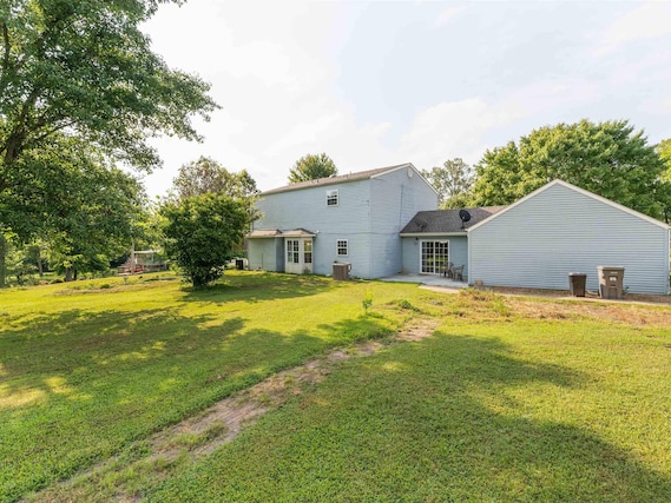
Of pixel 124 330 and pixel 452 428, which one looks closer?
pixel 452 428

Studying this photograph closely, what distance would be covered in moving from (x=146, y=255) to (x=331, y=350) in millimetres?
31249

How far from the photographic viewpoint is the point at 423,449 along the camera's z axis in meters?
2.95

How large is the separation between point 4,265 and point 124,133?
27890mm

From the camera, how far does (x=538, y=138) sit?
994 inches

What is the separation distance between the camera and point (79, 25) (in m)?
8.29

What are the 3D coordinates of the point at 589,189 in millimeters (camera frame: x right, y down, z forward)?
(19659, -4838, 22378)

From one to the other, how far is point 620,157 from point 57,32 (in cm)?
3200

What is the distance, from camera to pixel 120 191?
406 inches

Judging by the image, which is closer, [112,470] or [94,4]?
[112,470]

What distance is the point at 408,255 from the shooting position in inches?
739

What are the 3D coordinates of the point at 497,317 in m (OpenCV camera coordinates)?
(4.52, 1.84, 8.17)

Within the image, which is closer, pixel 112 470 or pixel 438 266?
pixel 112 470

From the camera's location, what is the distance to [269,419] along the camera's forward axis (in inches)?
142

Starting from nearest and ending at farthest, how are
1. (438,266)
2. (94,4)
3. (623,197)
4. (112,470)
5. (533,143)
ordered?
1. (112,470)
2. (94,4)
3. (438,266)
4. (623,197)
5. (533,143)

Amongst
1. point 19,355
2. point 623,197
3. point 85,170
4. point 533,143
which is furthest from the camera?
point 533,143

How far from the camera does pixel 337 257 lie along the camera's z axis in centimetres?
1863

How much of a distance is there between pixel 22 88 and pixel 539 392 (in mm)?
12495

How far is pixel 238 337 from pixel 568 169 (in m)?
27.5

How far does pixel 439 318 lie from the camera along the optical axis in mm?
8327

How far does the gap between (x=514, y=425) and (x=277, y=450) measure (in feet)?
8.49

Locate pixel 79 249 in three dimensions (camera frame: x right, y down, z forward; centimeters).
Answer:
(-775, -7, 940)

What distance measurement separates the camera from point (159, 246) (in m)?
13.1
